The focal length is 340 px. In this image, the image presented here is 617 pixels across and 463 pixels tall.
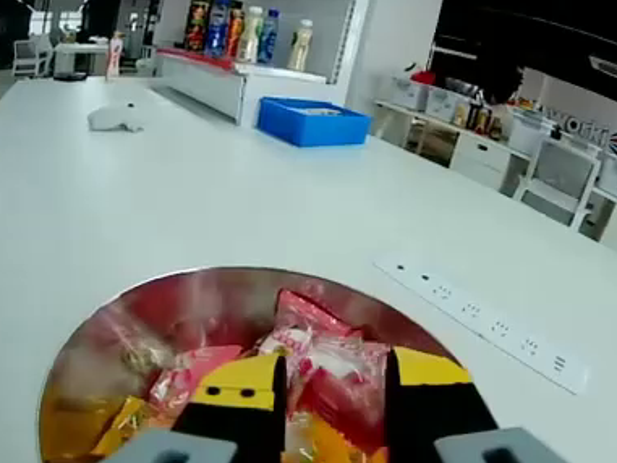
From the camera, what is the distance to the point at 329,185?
621 mm

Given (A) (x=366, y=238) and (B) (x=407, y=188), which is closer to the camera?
(A) (x=366, y=238)

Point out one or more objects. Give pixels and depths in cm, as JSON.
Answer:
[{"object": "socket strip", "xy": [483, 321], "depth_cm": 33.9}, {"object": "pink packet", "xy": [342, 358], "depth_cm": 18.1}, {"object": "steel bowl", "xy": [102, 352], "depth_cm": 14.3}, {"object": "blue bin", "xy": [313, 120], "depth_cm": 79.1}]

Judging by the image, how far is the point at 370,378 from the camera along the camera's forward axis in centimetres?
17.0

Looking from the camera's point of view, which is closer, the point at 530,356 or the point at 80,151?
the point at 530,356

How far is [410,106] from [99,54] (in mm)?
5663

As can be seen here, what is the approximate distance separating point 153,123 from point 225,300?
721 millimetres

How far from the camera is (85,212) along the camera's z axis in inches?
14.52

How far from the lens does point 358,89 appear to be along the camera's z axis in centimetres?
262.1

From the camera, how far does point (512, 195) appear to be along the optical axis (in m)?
1.973

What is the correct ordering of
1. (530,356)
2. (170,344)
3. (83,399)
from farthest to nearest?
(530,356)
(170,344)
(83,399)

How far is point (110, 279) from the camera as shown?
28.8cm

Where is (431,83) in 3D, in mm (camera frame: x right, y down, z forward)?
(976, -1162, 2399)

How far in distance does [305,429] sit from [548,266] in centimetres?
54.4

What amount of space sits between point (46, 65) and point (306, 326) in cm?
634.7

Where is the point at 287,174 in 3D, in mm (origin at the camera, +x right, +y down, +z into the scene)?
(-40, -107, 631)

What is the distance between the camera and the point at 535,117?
1.673 meters

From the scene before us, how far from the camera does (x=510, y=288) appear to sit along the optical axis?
0.406m
